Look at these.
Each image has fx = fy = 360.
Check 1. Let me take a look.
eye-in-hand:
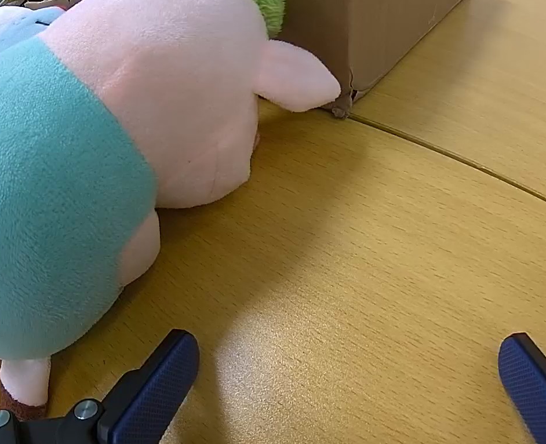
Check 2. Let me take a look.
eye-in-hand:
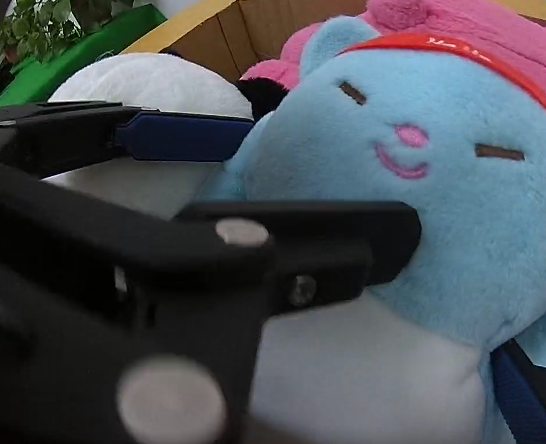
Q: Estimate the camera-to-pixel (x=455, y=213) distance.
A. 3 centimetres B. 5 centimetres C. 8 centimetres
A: C. 8 centimetres
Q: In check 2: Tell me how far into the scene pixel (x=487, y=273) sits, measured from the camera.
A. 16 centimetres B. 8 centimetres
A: B. 8 centimetres
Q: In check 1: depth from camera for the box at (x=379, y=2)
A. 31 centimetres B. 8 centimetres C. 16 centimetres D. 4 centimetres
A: C. 16 centimetres
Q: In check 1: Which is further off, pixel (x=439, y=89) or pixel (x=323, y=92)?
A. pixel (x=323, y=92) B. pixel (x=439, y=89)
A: B. pixel (x=439, y=89)
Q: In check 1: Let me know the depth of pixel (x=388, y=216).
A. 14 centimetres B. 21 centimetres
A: A. 14 centimetres
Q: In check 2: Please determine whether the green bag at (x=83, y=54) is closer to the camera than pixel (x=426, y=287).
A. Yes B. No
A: B. No
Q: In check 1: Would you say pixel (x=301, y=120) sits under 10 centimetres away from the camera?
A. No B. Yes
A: A. No
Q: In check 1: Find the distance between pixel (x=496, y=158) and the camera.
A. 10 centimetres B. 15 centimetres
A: B. 15 centimetres
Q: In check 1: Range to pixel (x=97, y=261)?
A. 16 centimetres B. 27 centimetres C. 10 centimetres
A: C. 10 centimetres
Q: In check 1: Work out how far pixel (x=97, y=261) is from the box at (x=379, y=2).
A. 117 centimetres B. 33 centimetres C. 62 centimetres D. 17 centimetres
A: D. 17 centimetres
